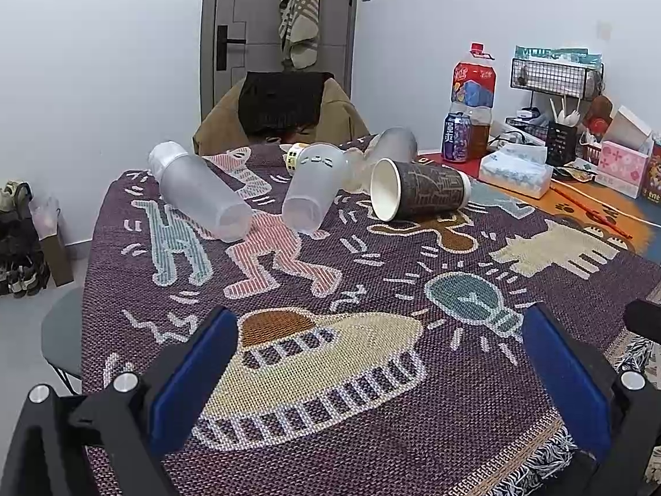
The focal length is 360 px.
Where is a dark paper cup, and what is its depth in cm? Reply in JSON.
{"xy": [405, 192], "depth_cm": 47.9}
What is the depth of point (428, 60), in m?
1.547
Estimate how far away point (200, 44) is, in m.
1.519
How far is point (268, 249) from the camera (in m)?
0.415
